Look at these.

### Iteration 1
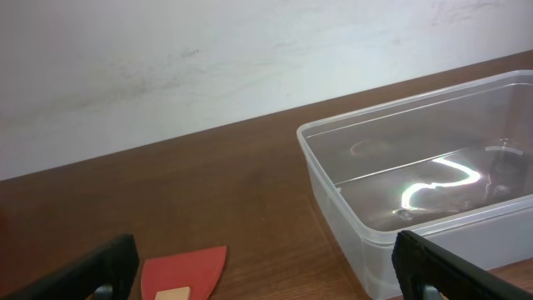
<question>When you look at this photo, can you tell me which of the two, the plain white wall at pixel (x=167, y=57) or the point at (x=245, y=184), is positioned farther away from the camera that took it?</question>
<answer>plain white wall at pixel (x=167, y=57)</answer>
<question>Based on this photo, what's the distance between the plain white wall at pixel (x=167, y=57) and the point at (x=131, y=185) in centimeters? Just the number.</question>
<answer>25.8</answer>
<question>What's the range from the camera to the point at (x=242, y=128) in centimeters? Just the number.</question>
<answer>59.0</answer>

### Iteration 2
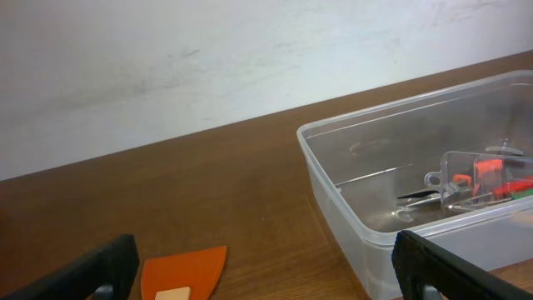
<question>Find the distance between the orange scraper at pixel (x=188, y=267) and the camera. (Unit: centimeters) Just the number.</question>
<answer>29.4</answer>
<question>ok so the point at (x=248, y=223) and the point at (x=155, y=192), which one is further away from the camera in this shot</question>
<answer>point at (x=155, y=192)</answer>
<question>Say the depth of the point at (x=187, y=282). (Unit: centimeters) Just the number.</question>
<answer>27.7</answer>
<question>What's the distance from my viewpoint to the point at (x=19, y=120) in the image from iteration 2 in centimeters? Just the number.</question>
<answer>54.0</answer>
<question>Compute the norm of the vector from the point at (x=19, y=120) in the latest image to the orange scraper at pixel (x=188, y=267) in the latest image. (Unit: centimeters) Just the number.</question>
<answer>51.7</answer>
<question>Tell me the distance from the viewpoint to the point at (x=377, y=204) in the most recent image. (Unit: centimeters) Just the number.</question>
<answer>33.2</answer>
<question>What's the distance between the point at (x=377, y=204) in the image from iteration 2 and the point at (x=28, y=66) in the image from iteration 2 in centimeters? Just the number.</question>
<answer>64.8</answer>
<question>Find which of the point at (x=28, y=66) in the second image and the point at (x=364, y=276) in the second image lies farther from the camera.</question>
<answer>point at (x=28, y=66) in the second image</answer>
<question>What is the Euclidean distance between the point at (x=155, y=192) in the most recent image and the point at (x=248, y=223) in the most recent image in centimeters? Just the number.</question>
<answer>19.2</answer>
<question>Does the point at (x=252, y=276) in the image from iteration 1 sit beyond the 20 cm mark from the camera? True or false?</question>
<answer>true</answer>
